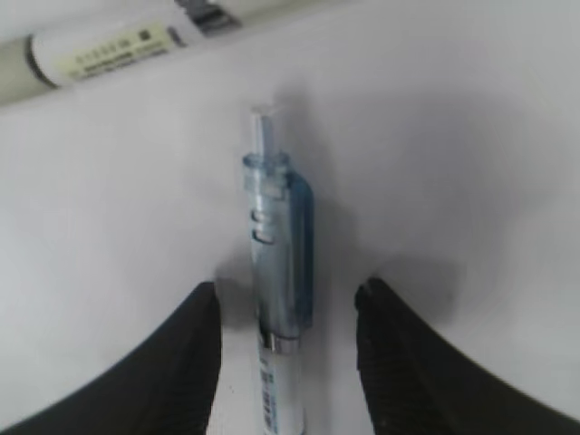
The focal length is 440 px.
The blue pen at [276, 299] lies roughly 0.012 metres from the fingertips.
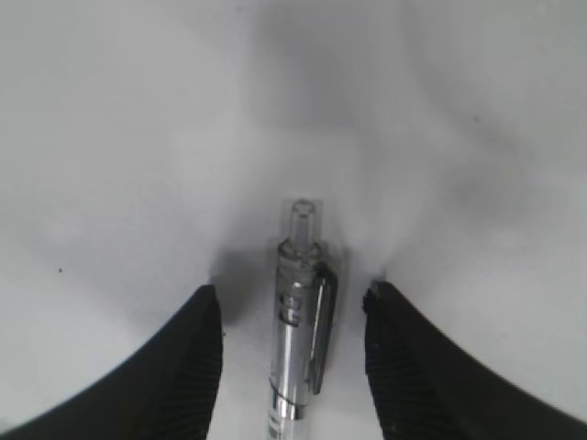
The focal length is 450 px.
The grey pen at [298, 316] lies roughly 0.009 metres from the fingertips.
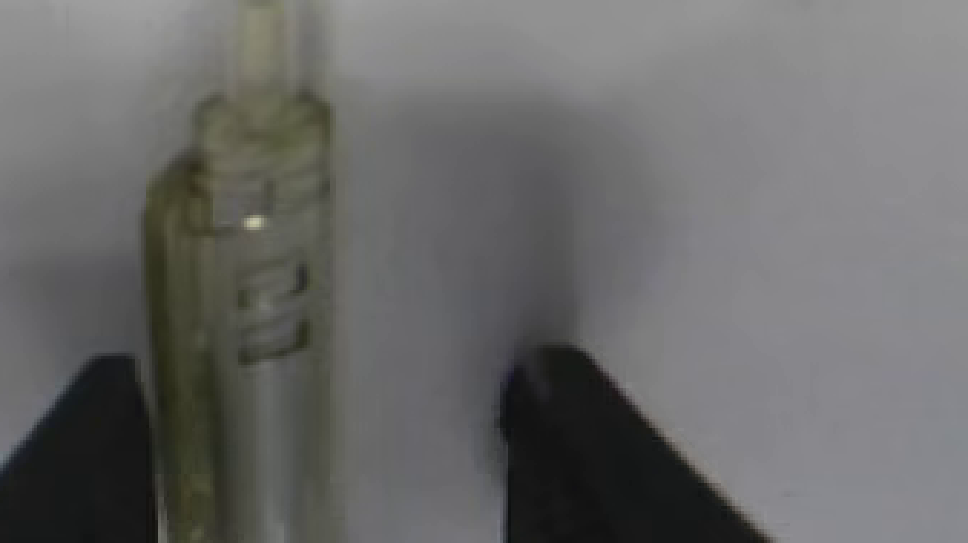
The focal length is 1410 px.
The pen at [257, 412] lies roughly 0.009 metres from the fingertips.
